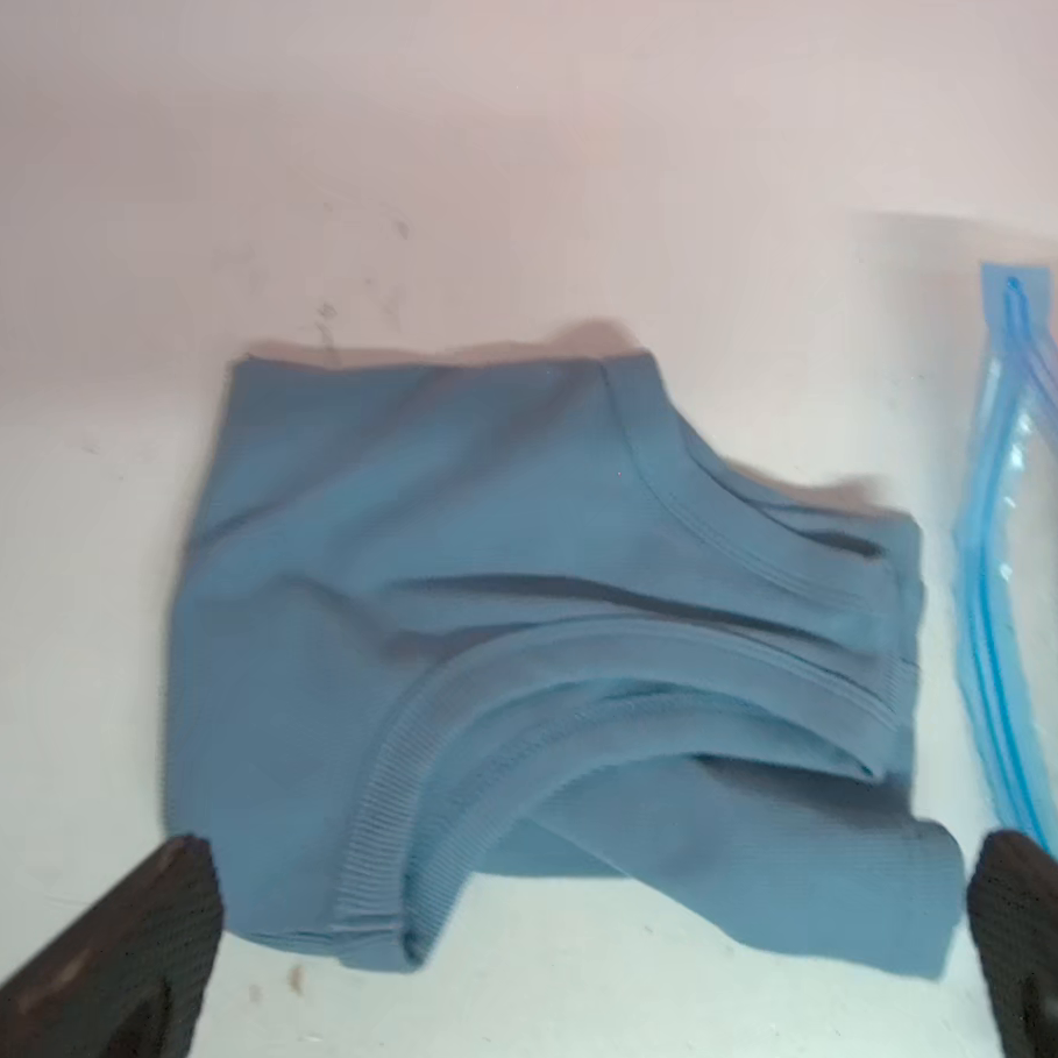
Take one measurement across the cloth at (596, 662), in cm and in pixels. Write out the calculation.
Physical size: about 25.0 cm
Endpoints: (170, 659), (914, 665)
Size in the image = sqrt((914 - 170)^2 + (665 - 659)^2) = 744 px
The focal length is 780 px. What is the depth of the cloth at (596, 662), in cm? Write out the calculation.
Distance = focal length * physical size / size in the image = 780 * 25.0 / 744 = 26.2 cm
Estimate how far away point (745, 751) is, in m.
0.26
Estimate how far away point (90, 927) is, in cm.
7.9
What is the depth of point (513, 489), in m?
0.27
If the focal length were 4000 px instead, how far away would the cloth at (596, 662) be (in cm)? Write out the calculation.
Distance = focal length * physical size / size in the image = 4000 * 25.0 / 744 = 134.4 cm
